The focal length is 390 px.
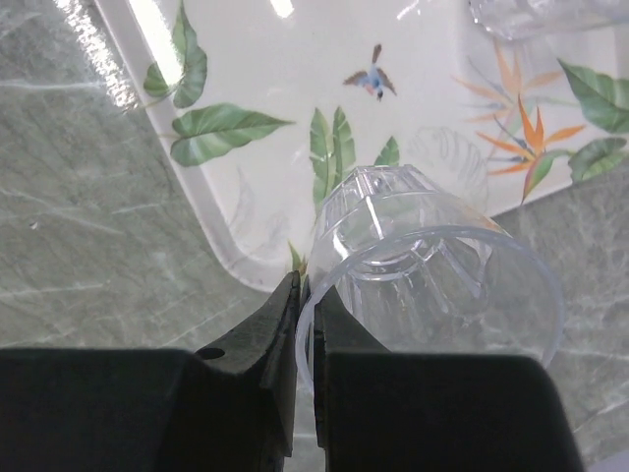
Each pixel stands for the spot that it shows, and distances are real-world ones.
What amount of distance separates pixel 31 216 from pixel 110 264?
54 mm

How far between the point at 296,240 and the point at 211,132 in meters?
0.087

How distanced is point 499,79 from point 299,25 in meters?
0.133

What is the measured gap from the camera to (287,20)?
222 mm

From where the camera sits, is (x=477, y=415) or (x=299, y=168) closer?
(x=477, y=415)

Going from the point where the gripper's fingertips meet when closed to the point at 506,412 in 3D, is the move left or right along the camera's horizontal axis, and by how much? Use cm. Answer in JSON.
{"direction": "right", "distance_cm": 2.0}

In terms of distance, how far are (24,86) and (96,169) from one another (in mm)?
58

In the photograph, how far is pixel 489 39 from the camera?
24.0cm

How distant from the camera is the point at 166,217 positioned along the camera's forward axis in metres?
0.251

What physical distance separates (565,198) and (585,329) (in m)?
0.120

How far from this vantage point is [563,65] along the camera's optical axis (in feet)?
0.827

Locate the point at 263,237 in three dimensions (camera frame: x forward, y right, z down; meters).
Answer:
(0.259, -0.039, 0.002)

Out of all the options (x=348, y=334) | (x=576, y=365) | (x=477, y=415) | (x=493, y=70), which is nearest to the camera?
(x=477, y=415)

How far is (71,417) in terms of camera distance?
0.100 ft

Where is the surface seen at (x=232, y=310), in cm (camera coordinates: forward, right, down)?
(27.5, -6.4, 5.4)

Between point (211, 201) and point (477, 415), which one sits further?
point (211, 201)

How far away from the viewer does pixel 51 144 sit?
0.231m

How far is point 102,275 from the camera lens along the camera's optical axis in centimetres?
25.7

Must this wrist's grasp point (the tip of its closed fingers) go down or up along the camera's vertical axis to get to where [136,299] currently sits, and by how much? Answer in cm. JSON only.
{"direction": "down", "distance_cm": 2.6}

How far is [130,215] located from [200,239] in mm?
46

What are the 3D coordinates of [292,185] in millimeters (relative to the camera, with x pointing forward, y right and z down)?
(251, -19, -31)

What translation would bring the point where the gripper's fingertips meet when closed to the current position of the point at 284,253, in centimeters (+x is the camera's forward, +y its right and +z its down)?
(11.5, -2.0, -0.5)

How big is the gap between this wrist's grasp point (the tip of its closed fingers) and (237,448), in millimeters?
97

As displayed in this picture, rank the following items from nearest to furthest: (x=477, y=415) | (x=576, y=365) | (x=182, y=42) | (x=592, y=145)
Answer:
(x=477, y=415)
(x=182, y=42)
(x=592, y=145)
(x=576, y=365)

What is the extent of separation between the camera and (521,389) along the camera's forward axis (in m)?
0.032

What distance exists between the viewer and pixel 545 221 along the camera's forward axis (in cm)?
28.8
